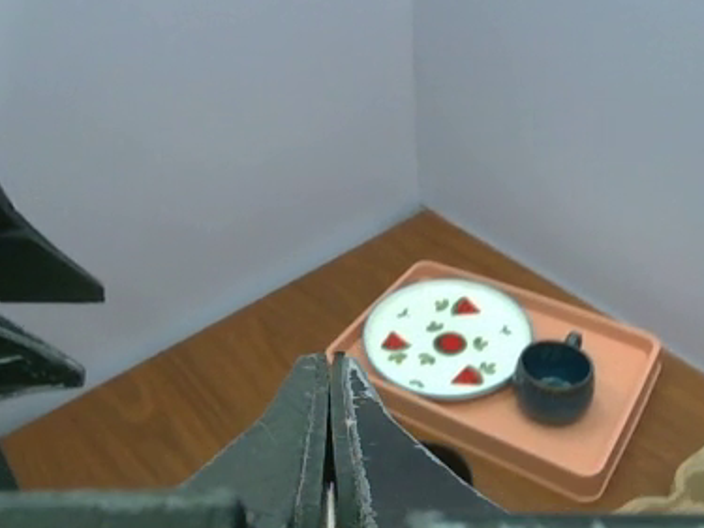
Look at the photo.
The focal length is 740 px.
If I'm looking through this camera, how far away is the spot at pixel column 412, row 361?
88.4 centimetres
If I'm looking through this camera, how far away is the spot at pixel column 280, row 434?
9.8 centimetres
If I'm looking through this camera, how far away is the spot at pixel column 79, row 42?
77.6 centimetres
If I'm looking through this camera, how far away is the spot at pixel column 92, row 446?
87.1 centimetres
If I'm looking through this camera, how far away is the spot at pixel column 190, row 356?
97.7 centimetres
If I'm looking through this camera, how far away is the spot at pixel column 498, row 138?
99.6 centimetres
